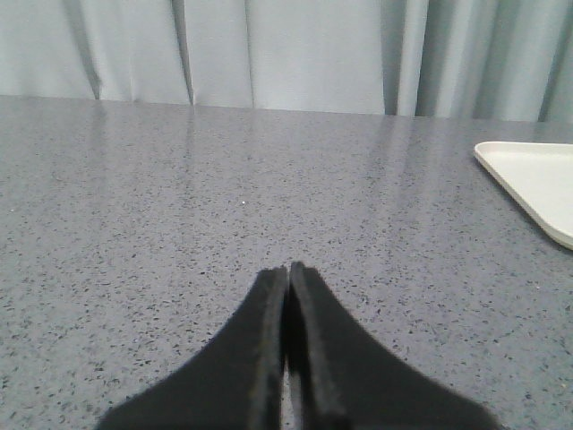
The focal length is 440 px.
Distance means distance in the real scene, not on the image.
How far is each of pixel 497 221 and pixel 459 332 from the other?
0.470 ft

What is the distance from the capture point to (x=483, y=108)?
25.79 inches

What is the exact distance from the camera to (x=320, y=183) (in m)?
0.39

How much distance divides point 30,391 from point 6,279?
94 mm

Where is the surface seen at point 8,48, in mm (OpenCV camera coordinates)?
(-391, -205, 621)

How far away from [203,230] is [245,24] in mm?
377

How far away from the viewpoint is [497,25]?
0.61 m

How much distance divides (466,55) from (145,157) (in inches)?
17.75

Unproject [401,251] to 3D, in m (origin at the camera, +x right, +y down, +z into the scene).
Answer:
(0.076, 0.037, 0.291)

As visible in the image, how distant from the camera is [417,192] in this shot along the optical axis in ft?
1.25

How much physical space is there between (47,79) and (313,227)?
1.710ft

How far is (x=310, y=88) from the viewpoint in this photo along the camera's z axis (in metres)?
0.62

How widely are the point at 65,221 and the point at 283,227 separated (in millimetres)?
156

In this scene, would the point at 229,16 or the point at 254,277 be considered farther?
the point at 229,16

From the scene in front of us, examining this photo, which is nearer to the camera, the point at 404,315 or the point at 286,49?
the point at 404,315

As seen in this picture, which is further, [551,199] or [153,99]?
[153,99]

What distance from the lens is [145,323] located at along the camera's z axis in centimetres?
22.1

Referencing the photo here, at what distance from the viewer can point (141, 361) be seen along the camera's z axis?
7.82 inches

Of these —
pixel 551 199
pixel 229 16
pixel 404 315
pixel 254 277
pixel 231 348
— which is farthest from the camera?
pixel 229 16

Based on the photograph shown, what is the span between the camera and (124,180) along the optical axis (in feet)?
1.27

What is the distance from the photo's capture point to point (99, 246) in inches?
11.26

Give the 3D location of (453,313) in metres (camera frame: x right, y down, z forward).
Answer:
(0.088, 0.063, 0.235)

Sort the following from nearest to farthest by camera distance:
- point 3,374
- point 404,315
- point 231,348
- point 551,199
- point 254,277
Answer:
point 231,348 < point 3,374 < point 404,315 < point 254,277 < point 551,199
